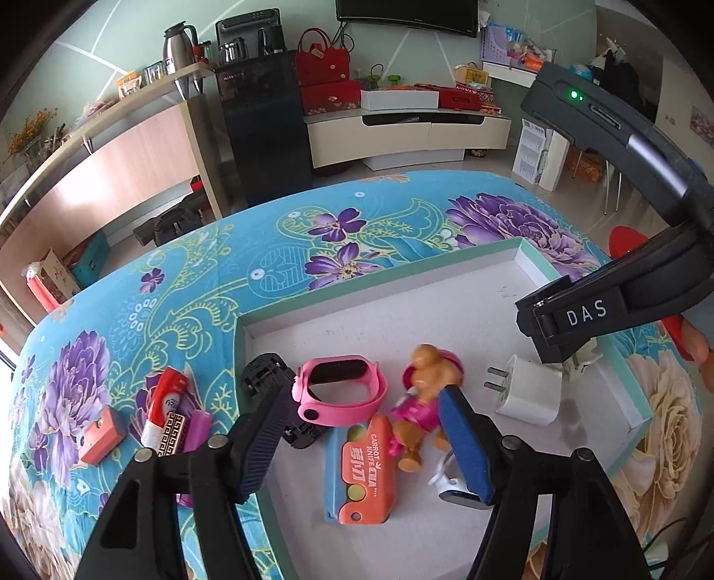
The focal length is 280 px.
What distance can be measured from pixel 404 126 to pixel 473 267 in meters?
1.237

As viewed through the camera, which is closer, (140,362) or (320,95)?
(140,362)

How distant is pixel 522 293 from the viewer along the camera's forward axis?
0.238m

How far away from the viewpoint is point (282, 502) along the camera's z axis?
0.144m

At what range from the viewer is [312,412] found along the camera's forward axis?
0.143m

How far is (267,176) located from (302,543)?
49.77 inches

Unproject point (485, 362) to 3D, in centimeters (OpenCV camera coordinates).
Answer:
(9.7, 3.7, 19.8)

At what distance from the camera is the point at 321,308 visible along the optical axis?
0.747ft

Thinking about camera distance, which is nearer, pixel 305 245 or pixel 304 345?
pixel 304 345

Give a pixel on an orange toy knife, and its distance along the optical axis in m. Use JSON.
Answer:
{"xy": [364, 478], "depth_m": 0.137}

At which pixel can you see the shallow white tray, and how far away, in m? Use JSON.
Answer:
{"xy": [446, 308], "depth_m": 0.232}

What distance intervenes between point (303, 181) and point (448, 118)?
880 mm

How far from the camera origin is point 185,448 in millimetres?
160

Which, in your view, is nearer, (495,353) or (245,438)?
(245,438)

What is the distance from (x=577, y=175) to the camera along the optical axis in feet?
5.137

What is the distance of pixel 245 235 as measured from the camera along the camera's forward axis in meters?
0.306

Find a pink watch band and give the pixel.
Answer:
(344, 391)

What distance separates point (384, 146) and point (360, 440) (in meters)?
1.372

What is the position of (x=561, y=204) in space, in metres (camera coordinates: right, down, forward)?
(1.184, -0.655, 1.214)

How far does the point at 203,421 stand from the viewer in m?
0.176
